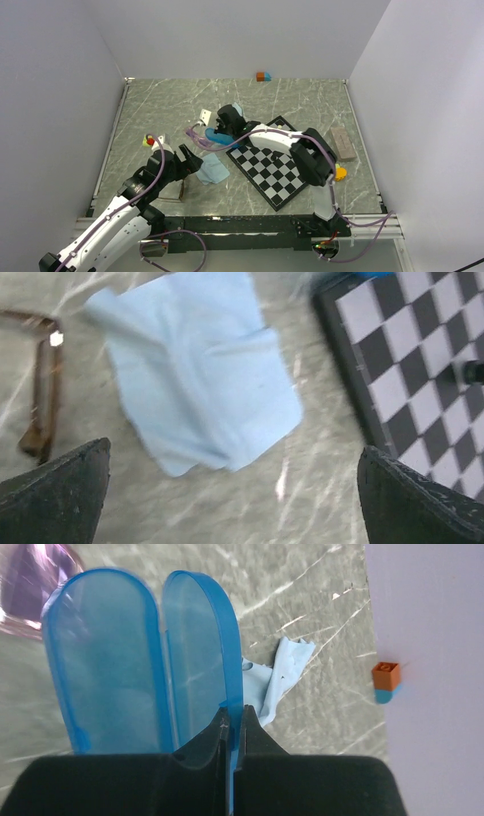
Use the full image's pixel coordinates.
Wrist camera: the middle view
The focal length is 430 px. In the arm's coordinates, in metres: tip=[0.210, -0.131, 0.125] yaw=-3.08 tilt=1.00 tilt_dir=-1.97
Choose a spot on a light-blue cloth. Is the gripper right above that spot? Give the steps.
Light-blue cloth: pixel (198, 373)
Going straight down, the gripper lands at: (122, 423)
Gap right in the picture ≈ 0.047 m
Gap up in the picture ≈ 0.030 m
Picture right, in the arm's axes = (cos(yaw), sin(yaw)) = (cos(-3.08), sin(-3.08)) = (-0.998, -0.062)
Picture up, in the arm's axes = (-sin(yaw), cos(yaw)) = (0.062, -0.998)
Move = gap right * picture right + gap up * picture up = 0.047 * (-0.998, -0.062) + 0.030 * (0.062, -0.998) = (-0.045, -0.033) m
New position = tip + move = (0.210, -0.131) + (-0.045, -0.033) = (0.165, -0.164) m
Length of the move = sqrt((-0.045)^2 + (-0.033)^2) = 0.056 m
Lined up (within 0.02 m)? 0.056 >= 0.02, so no
